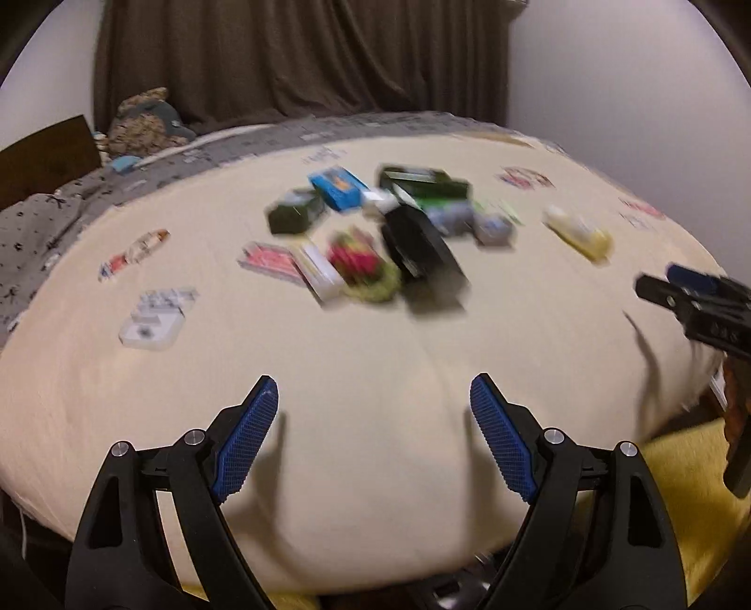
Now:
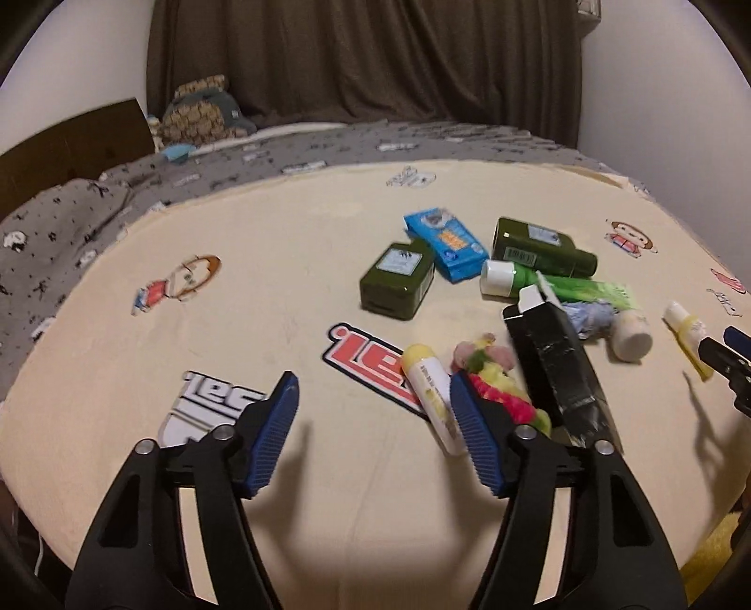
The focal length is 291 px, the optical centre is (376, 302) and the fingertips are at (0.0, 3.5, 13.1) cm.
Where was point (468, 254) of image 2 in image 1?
[353, 191]
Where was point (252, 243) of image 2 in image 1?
[193, 215]
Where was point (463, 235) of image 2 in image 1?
[352, 182]
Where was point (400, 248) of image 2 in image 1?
[297, 192]
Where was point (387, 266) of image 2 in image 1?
[285, 202]
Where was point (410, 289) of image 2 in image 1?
[302, 214]
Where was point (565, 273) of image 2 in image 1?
[440, 198]
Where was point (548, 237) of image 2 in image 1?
[425, 174]
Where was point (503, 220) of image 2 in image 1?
[383, 165]
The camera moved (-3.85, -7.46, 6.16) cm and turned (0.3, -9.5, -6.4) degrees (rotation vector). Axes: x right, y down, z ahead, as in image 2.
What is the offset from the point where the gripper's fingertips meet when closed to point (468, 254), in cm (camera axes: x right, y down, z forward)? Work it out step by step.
Match in image 1: (353, 191)
Lens distortion: too large to triangulate
Estimated depth: about 22.9 cm
Right of the camera: about 7.6 cm
Down from the camera: about -3.9 cm
From the fingertips = (right, down, depth) - fingertips = (7.6, -3.9, 22.9) - (0.0, 3.5, 13.1) = (7.6, -7.4, 9.8) cm
Between the fingers? no
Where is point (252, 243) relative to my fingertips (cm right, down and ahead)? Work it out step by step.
Match in image 1: (193, 215)
Lens distortion: too large to triangulate
Estimated depth: about 30.6 cm
Right of the camera: about -14.2 cm
Down from the camera: about -6.7 cm
From the fingertips = (right, down, depth) - fingertips = (-14.2, -6.7, 30.6) - (0.0, 3.5, 13.1) = (-14.2, -10.2, 17.5) cm
Between the fingers? no
